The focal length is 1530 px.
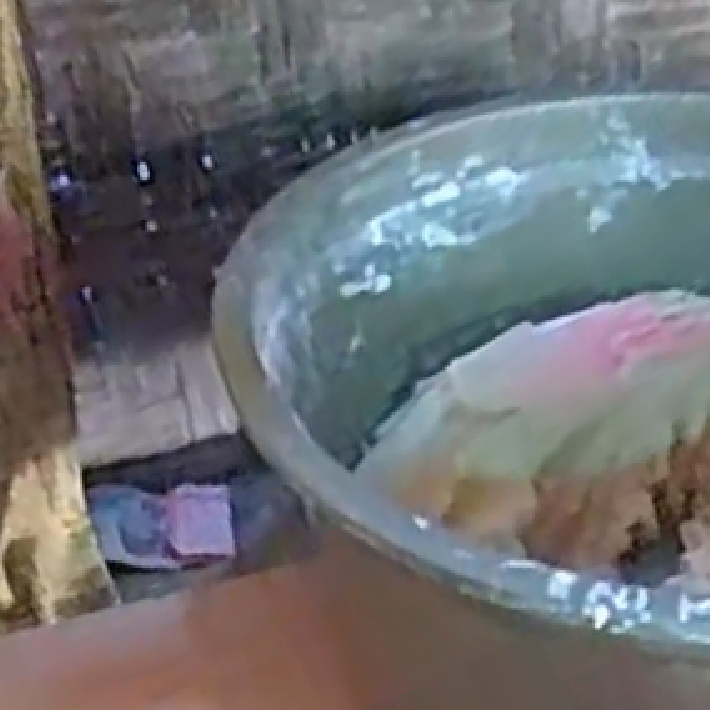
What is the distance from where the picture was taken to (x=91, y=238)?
898mm

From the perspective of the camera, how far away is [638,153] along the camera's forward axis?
0.840 meters

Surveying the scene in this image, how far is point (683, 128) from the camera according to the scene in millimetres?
840

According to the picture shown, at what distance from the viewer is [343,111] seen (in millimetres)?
898

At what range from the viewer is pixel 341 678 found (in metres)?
0.708

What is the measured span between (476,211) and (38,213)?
227 mm

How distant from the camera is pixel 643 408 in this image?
0.767 metres

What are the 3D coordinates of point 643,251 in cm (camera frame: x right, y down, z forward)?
(16.1, -5.7, 85.8)

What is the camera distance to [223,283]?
2.250ft

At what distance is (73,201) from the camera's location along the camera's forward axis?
88.3 cm

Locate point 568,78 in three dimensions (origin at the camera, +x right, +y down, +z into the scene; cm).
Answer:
(12.8, -16.3, 93.6)

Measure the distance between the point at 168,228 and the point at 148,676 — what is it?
28.9 centimetres

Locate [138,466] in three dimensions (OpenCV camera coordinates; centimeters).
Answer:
(-13.4, 7.0, 96.9)

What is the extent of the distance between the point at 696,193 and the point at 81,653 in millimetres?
406

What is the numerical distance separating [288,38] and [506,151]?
0.452ft

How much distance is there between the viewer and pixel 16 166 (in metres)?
0.790

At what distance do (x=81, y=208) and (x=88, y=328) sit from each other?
0.067 meters
